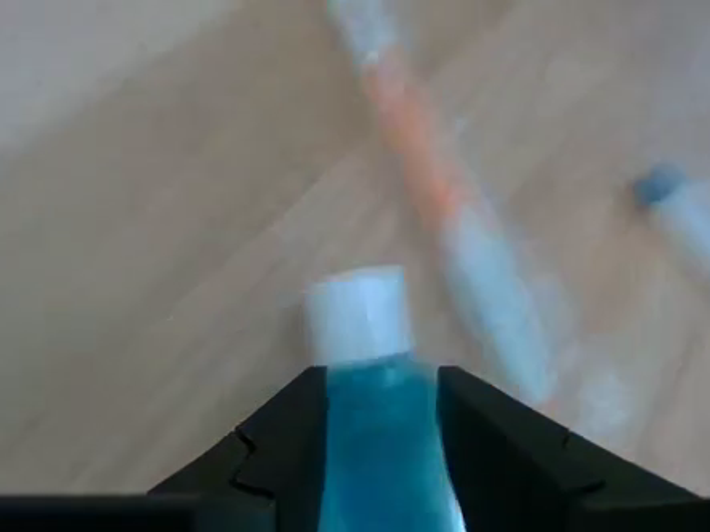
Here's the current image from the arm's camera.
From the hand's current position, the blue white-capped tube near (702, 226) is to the right.
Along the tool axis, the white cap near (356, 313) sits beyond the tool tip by 2 centimetres.
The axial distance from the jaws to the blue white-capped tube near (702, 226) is 10 centimetres.
